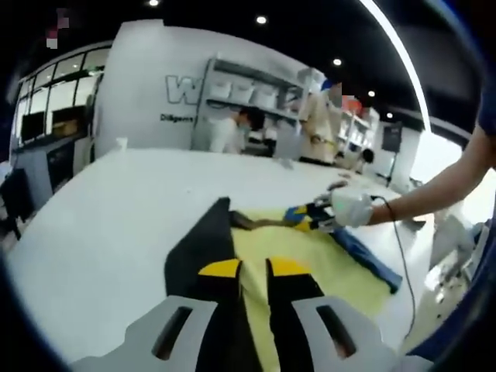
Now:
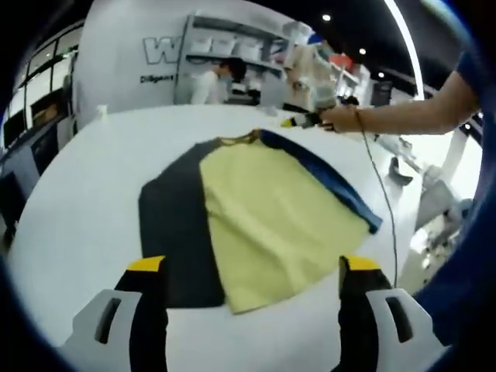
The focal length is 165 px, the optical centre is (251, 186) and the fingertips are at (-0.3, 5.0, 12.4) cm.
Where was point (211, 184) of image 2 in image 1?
[243, 258]
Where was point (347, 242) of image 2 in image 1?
[368, 303]
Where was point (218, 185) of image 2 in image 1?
[250, 259]
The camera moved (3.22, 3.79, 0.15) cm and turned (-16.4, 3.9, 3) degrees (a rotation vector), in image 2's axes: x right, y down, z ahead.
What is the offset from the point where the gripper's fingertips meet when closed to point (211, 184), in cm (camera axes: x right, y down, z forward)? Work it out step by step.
Match in image 1: (243, 258)
Lens distortion: too large to triangulate
Depth by eye ≈ 28.1 cm
Right of the camera ≈ -7.1 cm
Down from the camera ≈ -0.3 cm
From the fingertips = (right, down, depth) - fingertips = (-7.1, -0.3, 28.1) - (-0.3, 5.0, 12.4) = (-6.8, -5.3, 15.7) cm
If I closed now, would that point be between the fingertips? no
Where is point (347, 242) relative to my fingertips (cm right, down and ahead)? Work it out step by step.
Match in image 1: (368, 303)
Lens distortion: too large to triangulate
Depth by eye ≈ 24.5 cm
Right of the camera ≈ 16.9 cm
Down from the camera ≈ 9.9 cm
From the fingertips = (right, down, depth) - fingertips = (16.9, 9.9, 24.5) - (-0.3, 5.0, 12.4) = (17.2, 4.9, 12.1) cm
If I closed now, would that point be between the fingertips? no
